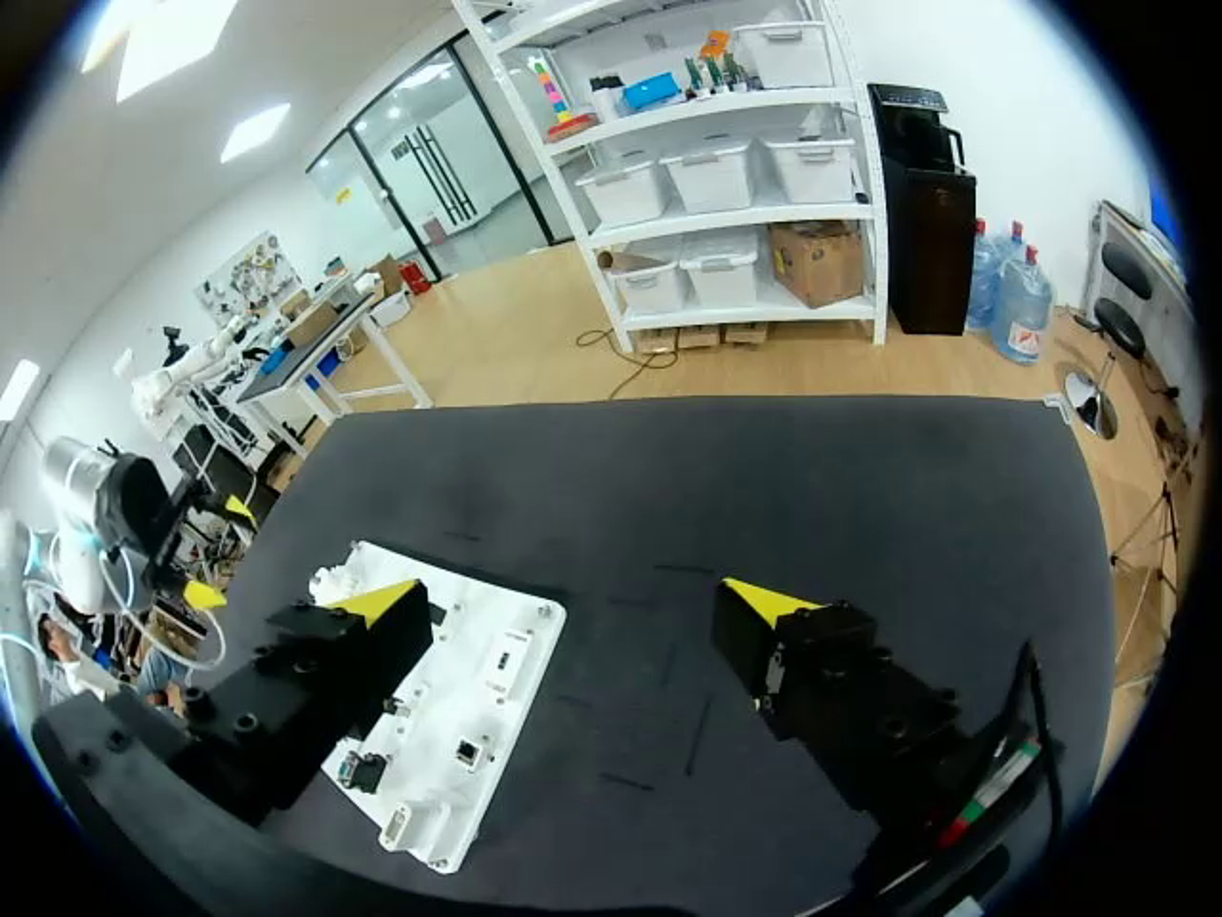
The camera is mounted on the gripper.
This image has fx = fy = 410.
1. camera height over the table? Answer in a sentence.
It's 27.0 cm up.
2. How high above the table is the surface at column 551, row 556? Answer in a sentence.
It's 0.0 cm up.
